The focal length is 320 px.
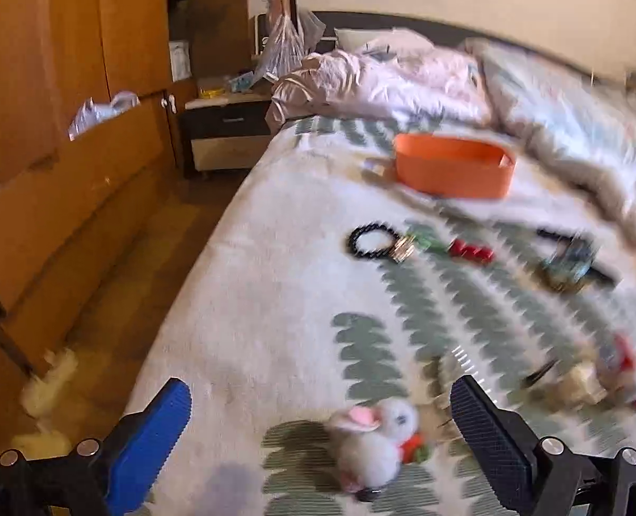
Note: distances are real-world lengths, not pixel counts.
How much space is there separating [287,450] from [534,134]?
943 millimetres

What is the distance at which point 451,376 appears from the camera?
224 millimetres

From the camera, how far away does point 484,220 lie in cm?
39.7

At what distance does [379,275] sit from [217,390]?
18.9cm

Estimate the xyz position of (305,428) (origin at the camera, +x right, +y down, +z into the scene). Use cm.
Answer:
(-0.8, 11.0, 19.0)

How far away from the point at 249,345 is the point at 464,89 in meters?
1.085

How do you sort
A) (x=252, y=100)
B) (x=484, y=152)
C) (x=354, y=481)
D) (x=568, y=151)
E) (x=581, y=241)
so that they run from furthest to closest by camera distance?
(x=252, y=100)
(x=568, y=151)
(x=484, y=152)
(x=581, y=241)
(x=354, y=481)

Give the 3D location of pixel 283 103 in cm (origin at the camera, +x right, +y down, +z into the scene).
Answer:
(-10.6, -48.9, 94.3)

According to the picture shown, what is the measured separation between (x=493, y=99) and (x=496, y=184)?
70.4 centimetres

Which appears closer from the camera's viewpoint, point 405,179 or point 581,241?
point 581,241

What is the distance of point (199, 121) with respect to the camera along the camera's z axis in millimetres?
1405

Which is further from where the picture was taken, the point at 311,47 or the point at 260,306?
the point at 311,47

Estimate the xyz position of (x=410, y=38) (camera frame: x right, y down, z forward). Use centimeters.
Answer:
(39.5, -95.2, 112.4)

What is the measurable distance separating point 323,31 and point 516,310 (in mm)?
1562

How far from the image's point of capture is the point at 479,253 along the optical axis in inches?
13.62

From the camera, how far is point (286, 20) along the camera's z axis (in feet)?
3.574

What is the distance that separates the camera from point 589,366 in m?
0.205

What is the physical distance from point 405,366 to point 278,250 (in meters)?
0.188

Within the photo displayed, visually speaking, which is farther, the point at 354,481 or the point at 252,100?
the point at 252,100

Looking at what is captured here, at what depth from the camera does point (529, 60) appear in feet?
3.016

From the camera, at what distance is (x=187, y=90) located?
146.7 centimetres

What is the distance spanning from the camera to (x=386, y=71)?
0.858 m

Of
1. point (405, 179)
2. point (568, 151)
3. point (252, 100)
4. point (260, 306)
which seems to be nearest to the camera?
point (260, 306)
